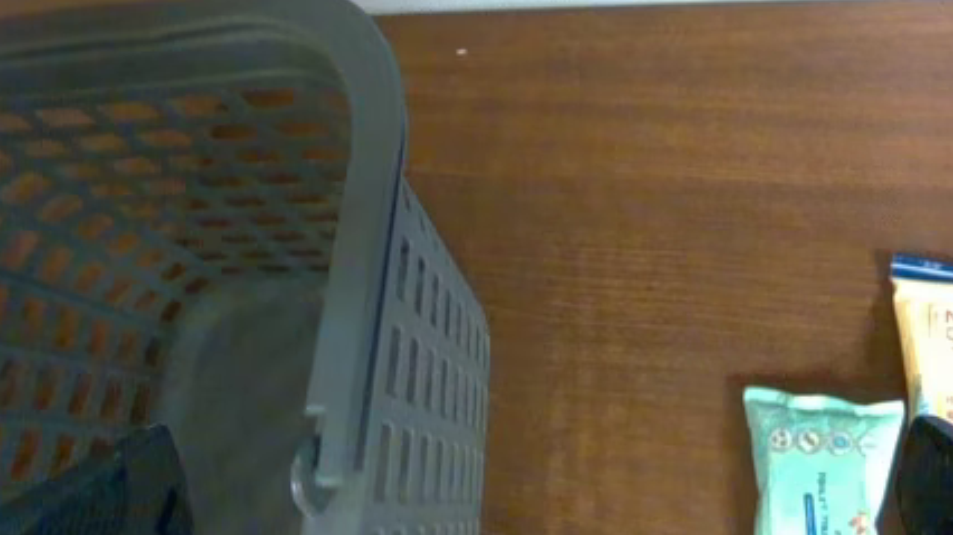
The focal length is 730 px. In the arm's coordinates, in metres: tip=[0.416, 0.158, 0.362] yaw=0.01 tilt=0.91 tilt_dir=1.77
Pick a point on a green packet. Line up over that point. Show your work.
Green packet: pixel (824, 439)
Spot straight below the gripper: (690, 522)
Offset right in the picture ≈ 0.076 m
Offset up in the picture ≈ 0.041 m
Picture right, in the arm's axes = (cos(yaw), sin(yaw)) = (cos(0.01), sin(0.01)) = (1.000, 0.010)
Picture up, in the arm's axes = (-sin(yaw), cos(yaw)) = (-0.010, 1.000)
Move = offset right × picture right + offset up × picture up = 0.076 × (1.000, 0.010) + 0.041 × (-0.010, 1.000) = (0.076, 0.042) m
Target = tip + move = (0.416, 0.158) + (0.076, 0.042) = (0.492, 0.200) m
Length of the move = √(0.076² + 0.042²) = 0.087 m
Lined up before moving (within 0.02 m)? 0.087 ≥ 0.02, so no
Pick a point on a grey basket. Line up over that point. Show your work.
Grey basket: pixel (137, 249)
Spot straight below the gripper: (690, 522)
Offset right in the picture ≈ -0.327 m
Offset up in the picture ≈ 0.153 m
Picture right, in the arm's axes = (cos(yaw), sin(yaw)) = (cos(0.01), sin(0.01)) = (1.000, 0.010)
Picture up, in the arm's axes = (-sin(yaw), cos(yaw)) = (-0.010, 1.000)
Move = offset right × picture right + offset up × picture up = -0.327 × (1.000, 0.010) + 0.153 × (-0.010, 1.000) = (-0.329, 0.150) m
Target = tip + move = (0.416, 0.158) + (-0.329, 0.150) = (0.087, 0.308) m
Length of the move = √((-0.329)² + 0.150²) = 0.362 m
Lined up before moving (within 0.02 m)? 0.362 ≥ 0.02, so no
